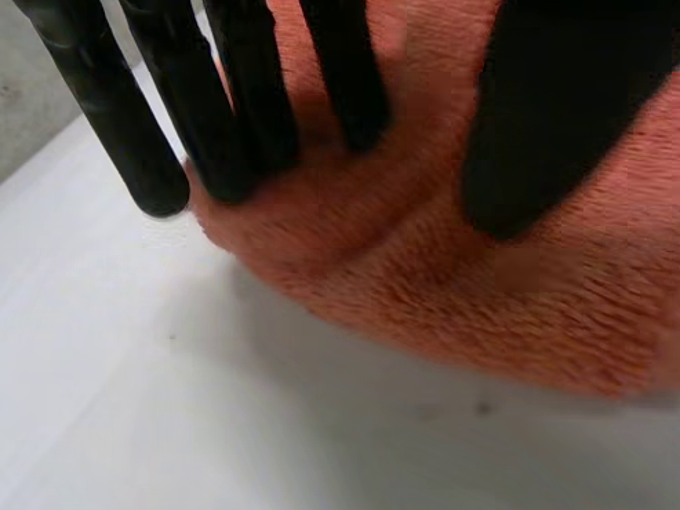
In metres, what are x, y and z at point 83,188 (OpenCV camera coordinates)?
(-0.188, -0.049, 0.387)

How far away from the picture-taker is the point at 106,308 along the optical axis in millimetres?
254

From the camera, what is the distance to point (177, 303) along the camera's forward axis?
238 mm

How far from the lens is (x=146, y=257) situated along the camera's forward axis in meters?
0.274

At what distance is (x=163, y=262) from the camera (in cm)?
26.5

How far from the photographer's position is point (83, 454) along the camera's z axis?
0.636 ft

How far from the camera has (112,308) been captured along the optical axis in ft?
0.828

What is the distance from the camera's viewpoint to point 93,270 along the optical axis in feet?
0.925

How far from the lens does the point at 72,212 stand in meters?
0.360

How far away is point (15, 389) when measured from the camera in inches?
9.21
